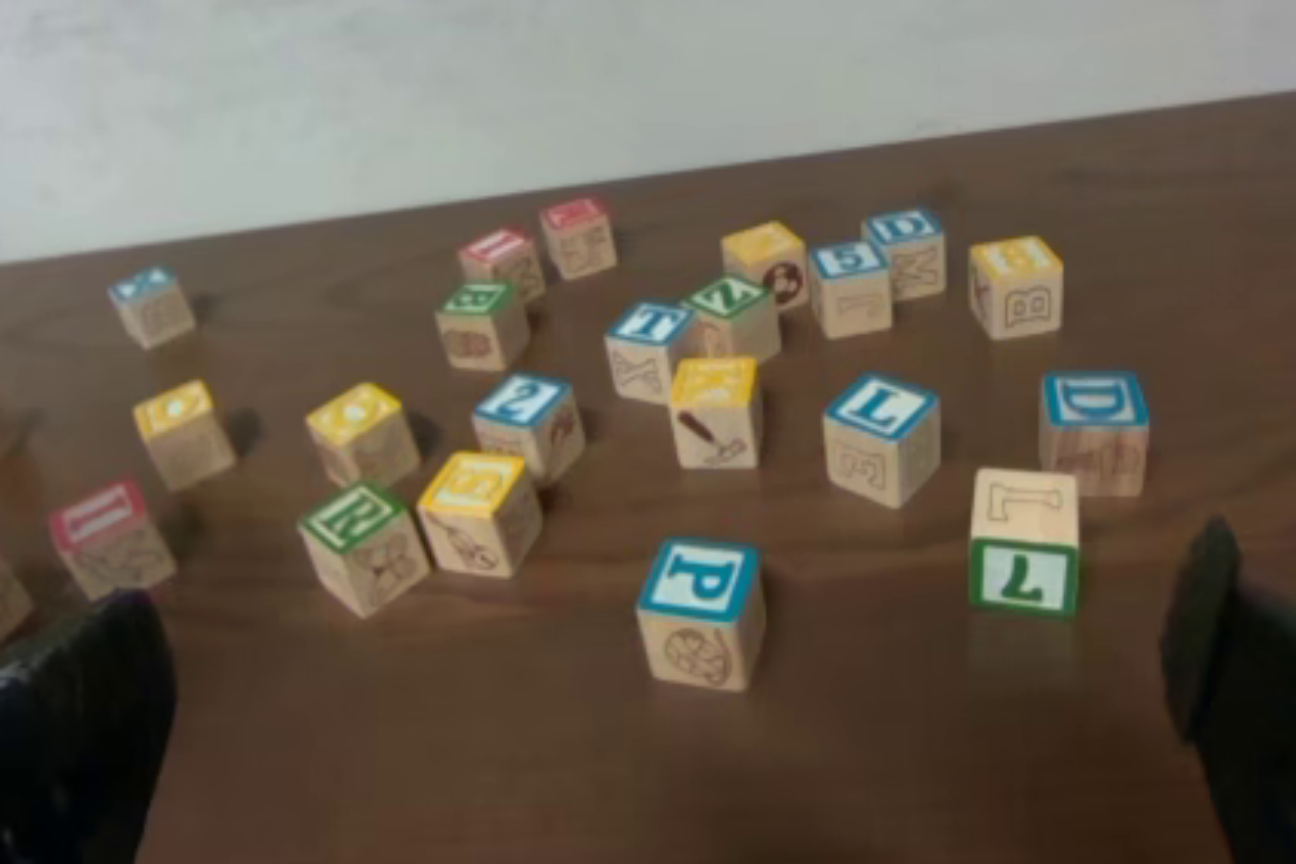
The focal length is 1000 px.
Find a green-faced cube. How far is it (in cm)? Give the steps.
Pixel: (360, 534)
Edges: (331, 501), (398, 593)
Span in pixels = √((398 − 331)² + (593 − 501)²) = 114 px
Real span ≈ 3.9 cm
Depth = focal length × real span ÷ span in pixels = 1000 × 3.9 ÷ 114 = 34.2 cm
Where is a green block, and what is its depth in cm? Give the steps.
Pixel: (1021, 571)
Edges: (972, 572), (1076, 583)
Span in pixels = √((1076 − 972)² + (583 − 572)²) = 105 px
Real span ≈ 2.9 cm
Depth = focal length × real span ÷ span in pixels = 1000 × 2.9 ÷ 105 = 27.6 cm
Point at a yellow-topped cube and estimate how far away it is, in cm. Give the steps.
Pixel: (476, 504)
Edges: (418, 513), (540, 513)
Span in pixels = 540 − 418 = 122 px
Real span ≈ 4.2 cm
Depth = focal length × real span ÷ span in pixels = 1000 × 4.2 ÷ 122 = 34.4 cm
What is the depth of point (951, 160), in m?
0.578
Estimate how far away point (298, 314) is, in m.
0.541
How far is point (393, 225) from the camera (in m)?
0.618
